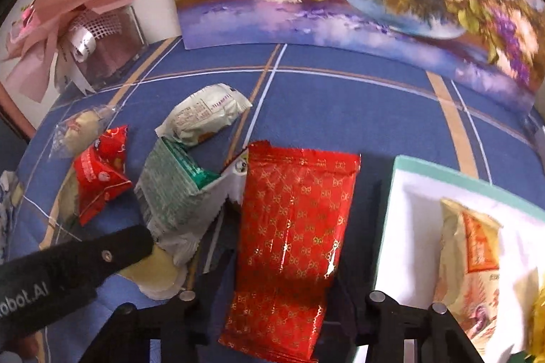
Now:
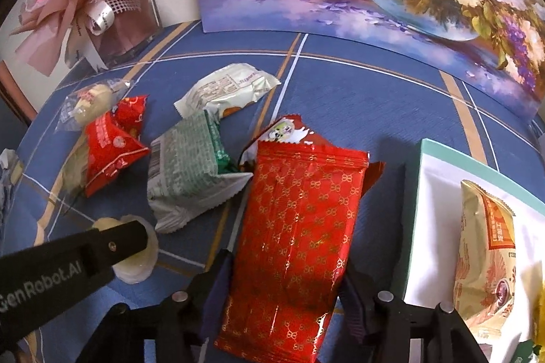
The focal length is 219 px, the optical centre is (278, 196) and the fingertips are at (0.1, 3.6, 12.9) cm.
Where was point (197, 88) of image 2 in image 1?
[173, 115]
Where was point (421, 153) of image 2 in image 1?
[393, 173]
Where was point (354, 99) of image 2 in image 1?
[331, 113]
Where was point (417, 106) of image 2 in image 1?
[399, 113]
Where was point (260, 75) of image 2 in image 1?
[231, 98]
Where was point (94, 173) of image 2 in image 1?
[85, 204]
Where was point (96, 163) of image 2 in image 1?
[85, 195]
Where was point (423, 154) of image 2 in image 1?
[396, 174]
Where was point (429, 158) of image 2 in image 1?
[406, 174]
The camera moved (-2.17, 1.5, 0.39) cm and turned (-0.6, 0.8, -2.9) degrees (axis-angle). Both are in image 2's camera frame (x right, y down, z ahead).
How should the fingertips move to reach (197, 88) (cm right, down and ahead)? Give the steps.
Same point in image 1: (173, 115)
Lens distortion: too large to triangulate
Depth ≈ 16.5 cm
Right of the camera ≈ -7.1 cm
Down from the camera ≈ -9.4 cm
Offset = (right, down, depth) - fingertips = (-7.1, -9.4, 16.5) - (0.1, 3.6, 12.9) = (-7.2, -13.0, 3.6) cm
Is that point where the fingertips would close? no
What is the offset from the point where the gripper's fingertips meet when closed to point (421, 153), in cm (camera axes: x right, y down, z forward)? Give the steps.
Same point in image 1: (393, 173)
Lens distortion: too large to triangulate
Depth ≈ 11.2 cm
Right of the camera ≈ 8.7 cm
Down from the camera ≈ -2.6 cm
Offset = (right, down, depth) - fingertips = (8.7, -2.6, 11.2) - (0.1, 3.6, 12.9) = (8.6, -6.2, -1.7) cm
Is that point where the fingertips would close? no
